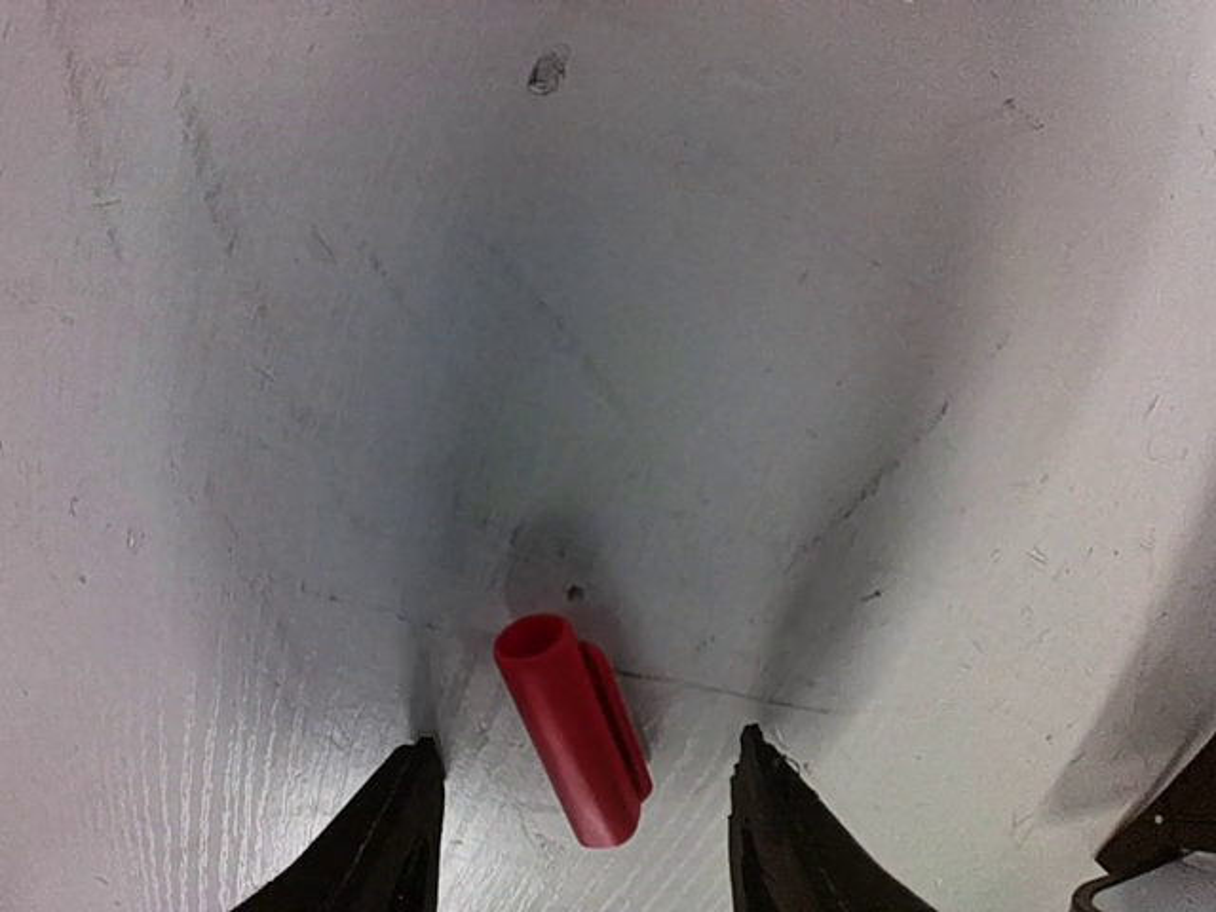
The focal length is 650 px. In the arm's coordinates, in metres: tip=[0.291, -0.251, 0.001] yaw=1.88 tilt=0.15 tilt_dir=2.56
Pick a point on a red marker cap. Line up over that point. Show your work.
Red marker cap: pixel (570, 722)
Where the gripper would land: (594, 772)
Error right in the picture: about -0.004 m
Error up in the picture: about 0.016 m
Picture right, in the arm's axes = (cos(yaw), sin(yaw)) = (cos(1.88), sin(1.88)) = (-0.304, 0.953)
Picture up, in the arm's axes = (-sin(yaw), cos(yaw)) = (-0.953, -0.304)
Move = error right * picture right + error up * picture up = -0.004 * (-0.304, 0.953) + 0.016 * (-0.953, -0.304) = (-0.014, -0.009) m
Target = tip + move = (0.291, -0.251) + (-0.014, -0.009) = (0.277, -0.260) m
Distance to move = sqrt((-0.014)^2 + (-0.009)^2) = 0.017 m
Lined up already (within 0.02 m)? 0.017 < 0.02, so yes
